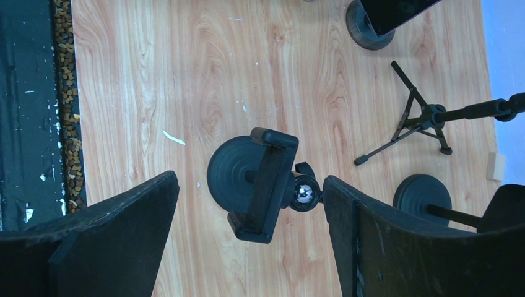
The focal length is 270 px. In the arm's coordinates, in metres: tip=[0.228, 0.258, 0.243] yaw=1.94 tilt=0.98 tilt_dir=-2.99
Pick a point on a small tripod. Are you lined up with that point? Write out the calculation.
Small tripod: pixel (498, 108)
Going straight down, the gripper lands at: (208, 172)
Offset right in the image ≈ 0.311 m
Offset up in the image ≈ 0.070 m
Image right, in the arm's axes = (cos(yaw), sin(yaw)) = (cos(1.94), sin(1.94)) = (-0.361, 0.933)
Image up, in the arm's axes = (-sin(yaw), cos(yaw)) = (-0.933, -0.361)
Move = offset right × image right + offset up × image up = 0.311 × (-0.361, 0.933) + 0.070 × (-0.933, -0.361) = (-0.178, 0.265) m
Target = tip + move = (0.228, 0.258) + (-0.178, 0.265) = (0.050, 0.523) m
Distance to move = √((-0.178)² + 0.265²) = 0.319 m
Lined up (within 0.02 m)? 0.319 ≥ 0.02, so no
